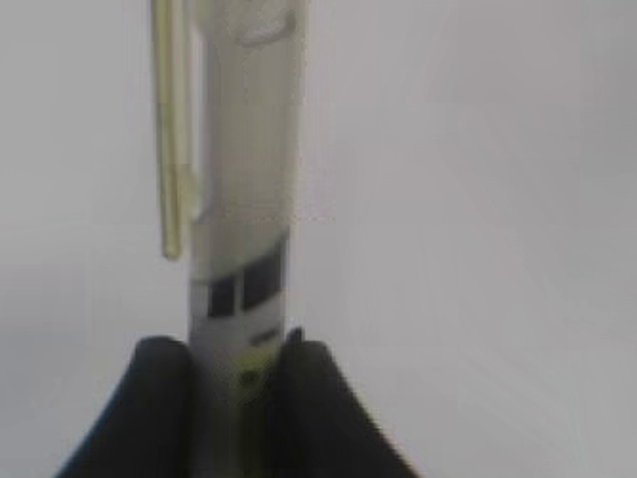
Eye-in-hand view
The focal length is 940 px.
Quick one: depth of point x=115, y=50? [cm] Approximately 23.7 cm.
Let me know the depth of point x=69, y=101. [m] I'd say 0.233 m.
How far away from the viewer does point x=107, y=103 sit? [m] About 0.235 m.
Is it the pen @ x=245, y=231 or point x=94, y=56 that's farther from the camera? It's point x=94, y=56.
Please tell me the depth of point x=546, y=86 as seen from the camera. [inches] Depth: 10.6 in.
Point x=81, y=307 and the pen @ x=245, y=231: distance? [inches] roughly 5.5 in
